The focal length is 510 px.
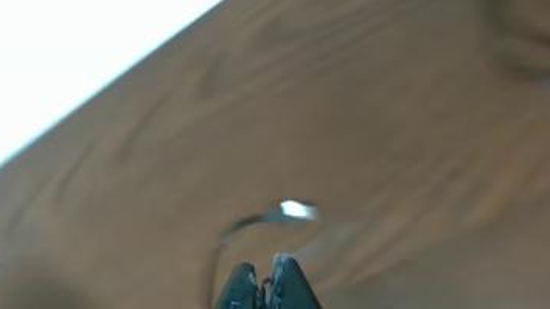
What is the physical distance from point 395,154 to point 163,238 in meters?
0.26

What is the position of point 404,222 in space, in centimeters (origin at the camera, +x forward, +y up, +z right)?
(44.9, -5.9, 11.2)

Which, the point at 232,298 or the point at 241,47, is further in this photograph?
the point at 241,47

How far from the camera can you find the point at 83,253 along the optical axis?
23.32 inches

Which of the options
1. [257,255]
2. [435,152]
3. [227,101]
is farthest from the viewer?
[227,101]

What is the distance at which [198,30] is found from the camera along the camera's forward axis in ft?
1.96

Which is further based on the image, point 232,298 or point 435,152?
point 435,152

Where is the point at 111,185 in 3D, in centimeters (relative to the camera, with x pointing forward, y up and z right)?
(59.8, -3.7, -19.7)

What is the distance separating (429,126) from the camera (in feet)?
1.51

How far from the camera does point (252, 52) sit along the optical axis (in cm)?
55.7

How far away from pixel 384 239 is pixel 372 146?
8.6cm

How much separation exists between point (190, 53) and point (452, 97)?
0.30 m

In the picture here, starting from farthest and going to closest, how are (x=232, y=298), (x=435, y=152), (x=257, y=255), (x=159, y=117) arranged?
(x=159, y=117), (x=257, y=255), (x=435, y=152), (x=232, y=298)

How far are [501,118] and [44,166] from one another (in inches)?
21.47

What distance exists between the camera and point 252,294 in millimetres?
87

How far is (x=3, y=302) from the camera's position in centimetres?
62.9

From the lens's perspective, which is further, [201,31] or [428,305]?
[201,31]

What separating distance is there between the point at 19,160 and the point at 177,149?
0.27m

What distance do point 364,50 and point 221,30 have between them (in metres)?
0.18

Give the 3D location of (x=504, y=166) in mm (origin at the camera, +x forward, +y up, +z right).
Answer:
(426, -10, 189)

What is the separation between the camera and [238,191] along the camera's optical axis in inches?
20.68

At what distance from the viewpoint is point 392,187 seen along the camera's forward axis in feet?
1.51

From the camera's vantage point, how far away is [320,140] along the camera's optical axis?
0.50 meters
